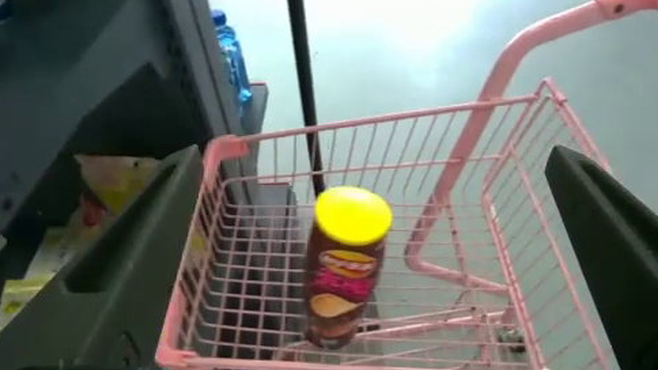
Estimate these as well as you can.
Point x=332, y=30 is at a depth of 206.7 centimeters.
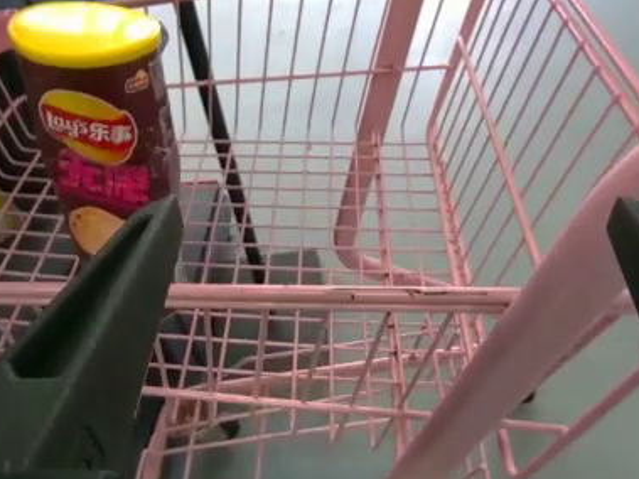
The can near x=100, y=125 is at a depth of 25.1 centimeters.
